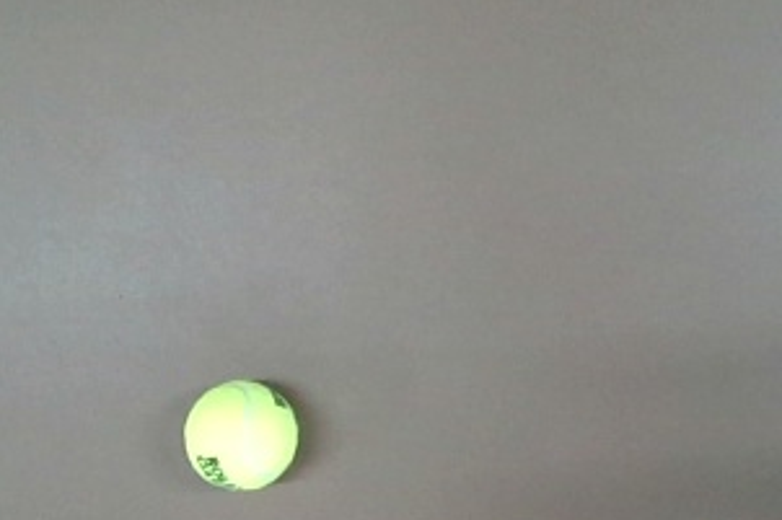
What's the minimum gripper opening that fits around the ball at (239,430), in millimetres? about 66mm
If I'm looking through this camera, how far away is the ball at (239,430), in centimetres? about 59cm
